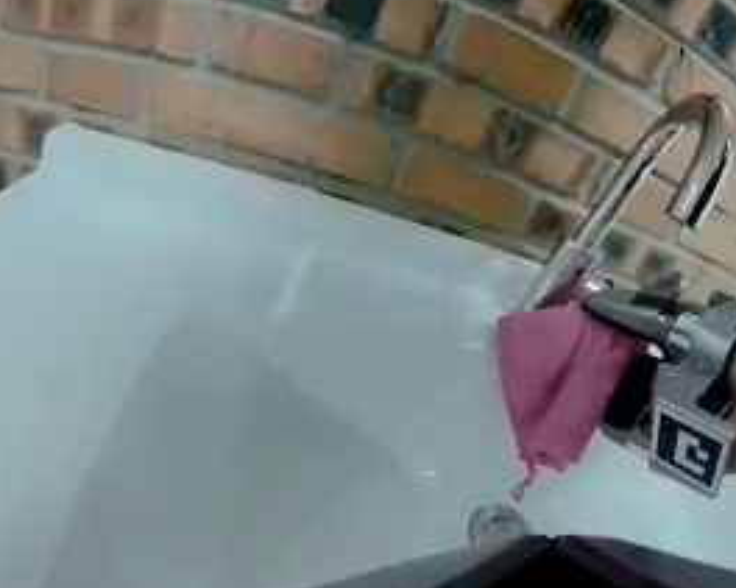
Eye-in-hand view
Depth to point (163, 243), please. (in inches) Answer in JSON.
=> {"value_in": 14.7}
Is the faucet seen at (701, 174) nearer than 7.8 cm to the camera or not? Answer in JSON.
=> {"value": false}
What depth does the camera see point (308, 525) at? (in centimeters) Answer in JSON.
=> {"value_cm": 27.4}
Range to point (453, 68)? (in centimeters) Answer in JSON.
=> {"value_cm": 33.7}
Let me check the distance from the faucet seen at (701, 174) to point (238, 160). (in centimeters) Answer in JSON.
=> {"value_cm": 39.0}
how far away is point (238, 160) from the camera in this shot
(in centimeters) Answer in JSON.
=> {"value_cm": 41.8}
